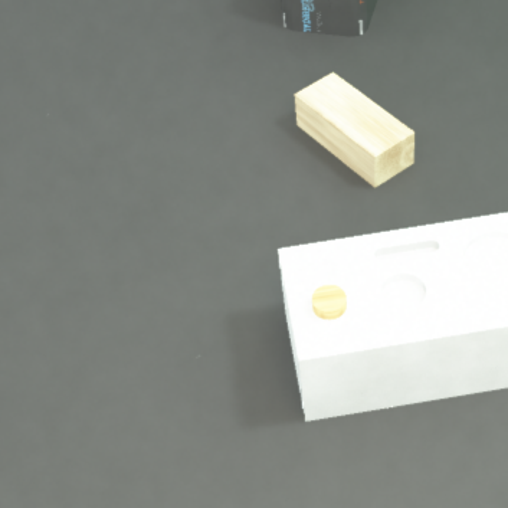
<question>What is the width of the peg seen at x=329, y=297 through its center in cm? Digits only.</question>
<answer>2.0</answer>
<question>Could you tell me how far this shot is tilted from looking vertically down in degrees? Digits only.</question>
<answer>41</answer>
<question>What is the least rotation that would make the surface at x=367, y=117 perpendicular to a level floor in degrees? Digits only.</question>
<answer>90</answer>
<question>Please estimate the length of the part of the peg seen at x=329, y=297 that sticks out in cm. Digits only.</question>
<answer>0.8</answer>
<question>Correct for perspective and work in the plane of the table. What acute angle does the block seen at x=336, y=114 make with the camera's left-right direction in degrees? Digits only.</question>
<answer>53</answer>
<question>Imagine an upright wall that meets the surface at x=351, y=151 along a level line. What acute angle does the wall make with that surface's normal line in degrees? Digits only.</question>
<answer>90</answer>
